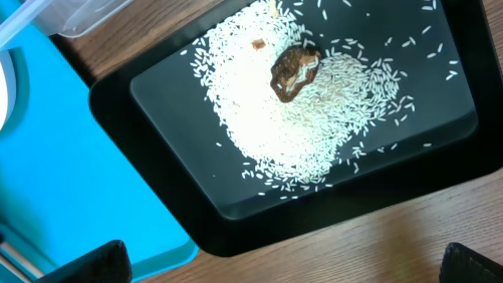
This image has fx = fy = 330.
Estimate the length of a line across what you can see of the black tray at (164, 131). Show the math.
True size ≈ 27.1 cm
Edges: (124, 153), (489, 35)
Apparent size = √((489 − 124)² + (153 − 35)²) = 384 px
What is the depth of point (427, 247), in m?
0.32
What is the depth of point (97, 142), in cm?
30.8
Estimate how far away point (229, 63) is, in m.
0.26
